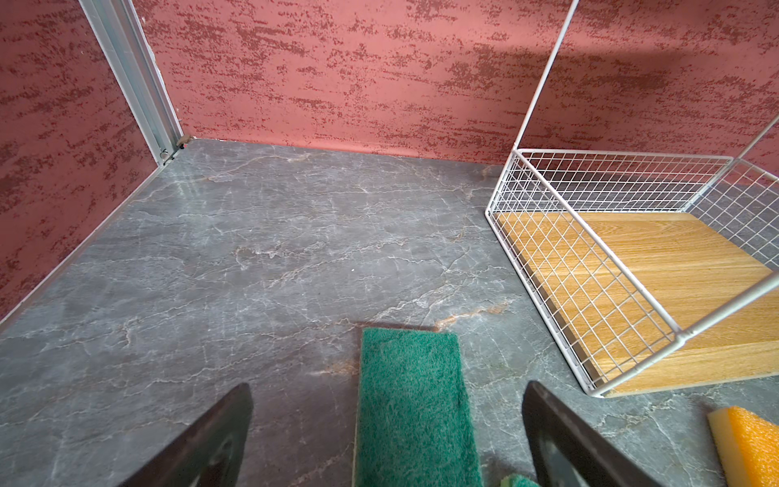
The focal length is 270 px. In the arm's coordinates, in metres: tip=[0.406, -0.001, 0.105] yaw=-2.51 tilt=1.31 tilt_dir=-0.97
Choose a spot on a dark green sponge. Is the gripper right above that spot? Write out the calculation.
Dark green sponge: pixel (415, 405)
Where the gripper would land: (369, 458)
Gap right in the image ≈ 0.027 m
Gap up in the image ≈ 0.025 m
Image right, in the arm's axes = (cos(yaw), sin(yaw)) = (cos(-2.51), sin(-2.51)) = (-0.807, -0.590)
Image up, in the arm's axes = (-sin(yaw), cos(yaw)) = (0.590, -0.807)
Move = gap right × image right + gap up × image up = 0.027 × (-0.807, -0.590) + 0.025 × (0.590, -0.807) = (-0.007, -0.036) m
Goal = tip + move = (0.406, -0.001) + (-0.007, -0.036) = (0.399, -0.037) m
Distance to move = √((-0.007)² + (-0.036)²) = 0.037 m
Lined up (within 0.02 m)? 0.037 ≥ 0.02, so no
